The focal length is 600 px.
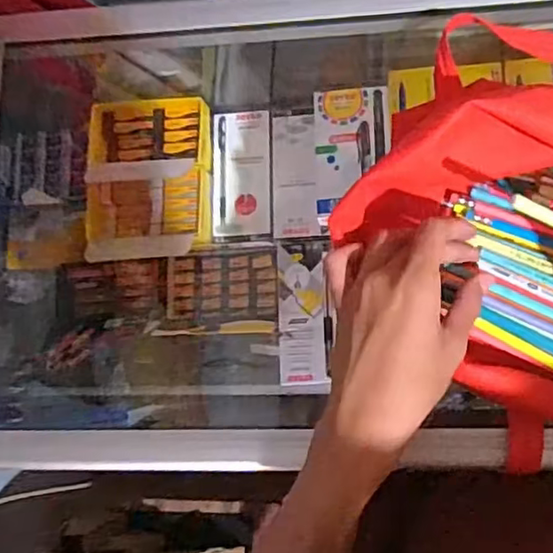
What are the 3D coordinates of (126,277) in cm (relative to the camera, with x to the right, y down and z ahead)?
(-16.7, 0.1, 76.4)

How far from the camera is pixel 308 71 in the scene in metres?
0.678

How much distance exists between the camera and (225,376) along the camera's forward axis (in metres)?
1.385

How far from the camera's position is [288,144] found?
68.7 centimetres

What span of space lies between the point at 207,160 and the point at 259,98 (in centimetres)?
9.7

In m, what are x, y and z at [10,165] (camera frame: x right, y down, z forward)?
(-0.303, -0.132, 0.790)

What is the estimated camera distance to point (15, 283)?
2.572ft

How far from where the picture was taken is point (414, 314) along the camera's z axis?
1.102 feet

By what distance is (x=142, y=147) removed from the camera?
0.711m

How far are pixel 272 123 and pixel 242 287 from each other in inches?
7.42

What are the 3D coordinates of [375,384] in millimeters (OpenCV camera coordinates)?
(58, 61, 335)

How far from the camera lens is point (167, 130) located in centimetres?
70.8

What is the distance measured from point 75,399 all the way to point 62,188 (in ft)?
1.120

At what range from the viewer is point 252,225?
67.8 centimetres

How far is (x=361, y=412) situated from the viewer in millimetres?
335
